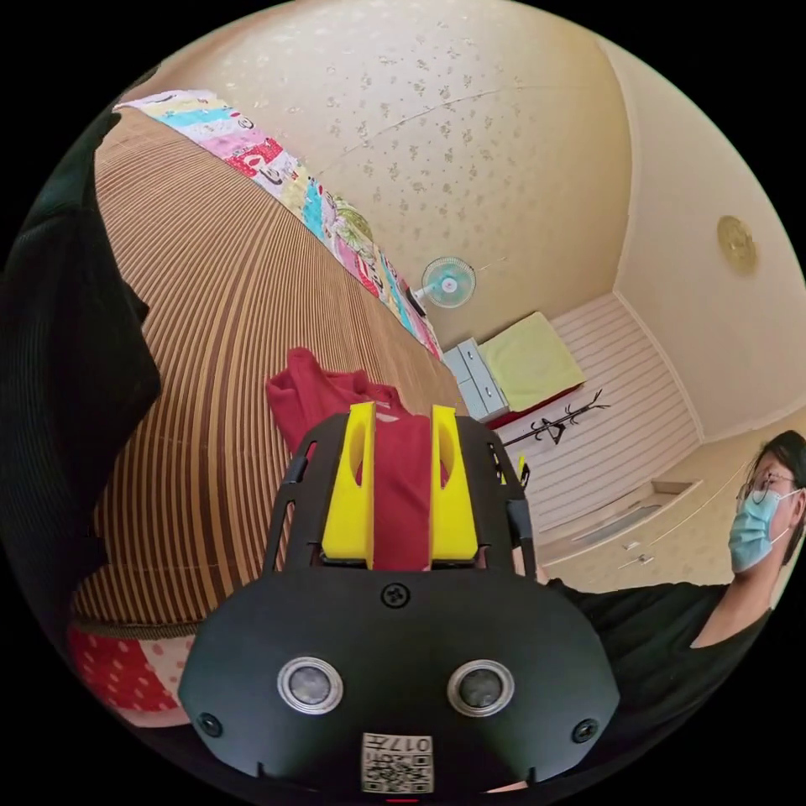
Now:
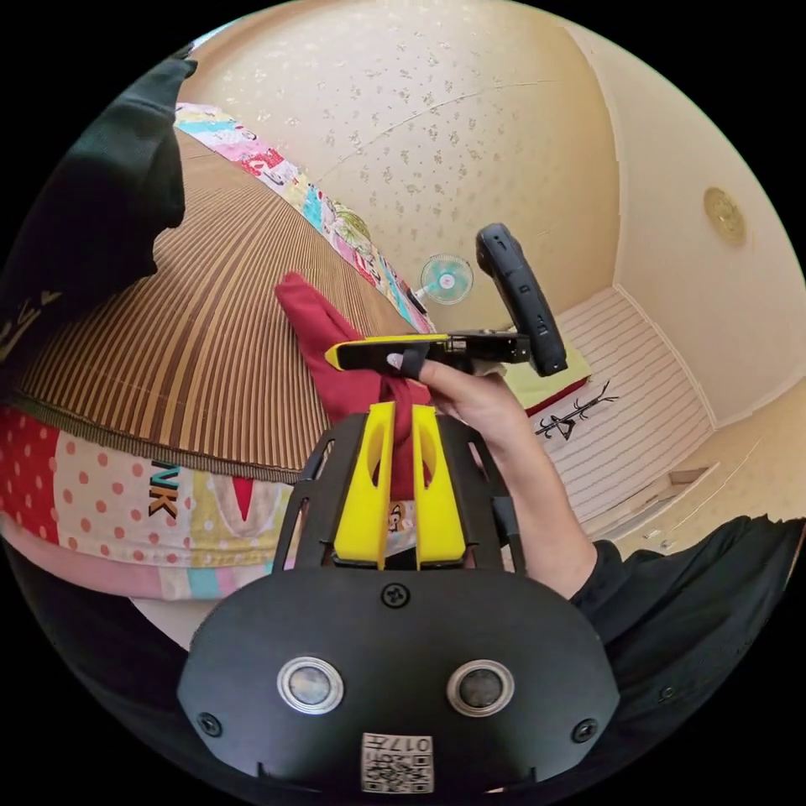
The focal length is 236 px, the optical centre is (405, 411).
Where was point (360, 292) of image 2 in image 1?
[365, 311]
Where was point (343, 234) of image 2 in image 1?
[345, 236]
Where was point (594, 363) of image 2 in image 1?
[586, 368]
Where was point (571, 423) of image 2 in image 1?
[561, 427]
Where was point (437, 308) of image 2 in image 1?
[436, 311]
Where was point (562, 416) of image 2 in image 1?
[553, 420]
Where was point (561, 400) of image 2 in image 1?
[552, 404]
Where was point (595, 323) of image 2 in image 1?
[591, 329]
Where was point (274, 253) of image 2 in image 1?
[277, 289]
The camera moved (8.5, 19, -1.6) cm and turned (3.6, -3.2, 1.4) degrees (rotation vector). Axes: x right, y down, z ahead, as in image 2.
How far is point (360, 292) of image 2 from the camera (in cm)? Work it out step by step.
In image 1: (365, 311)
Lens distortion: too large to triangulate
Depth by eye ≈ 98.4 cm
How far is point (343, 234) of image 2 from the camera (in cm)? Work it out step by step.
In image 1: (345, 236)
Lens distortion: too large to triangulate
Depth by eye ≈ 127.6 cm
